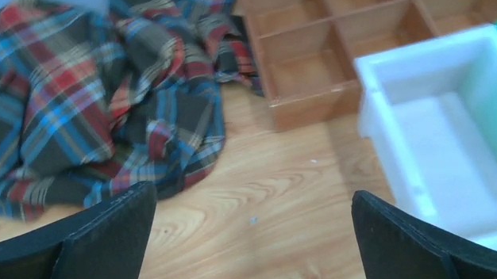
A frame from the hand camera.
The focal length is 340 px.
Should a planner that only sees the right half of the picture be able to grasp the white bin at (x=480, y=149)? Yes.
Looking at this photo's reflection in a mirror, which side of the picture is the white bin at (x=480, y=149) on, right or left? Left.
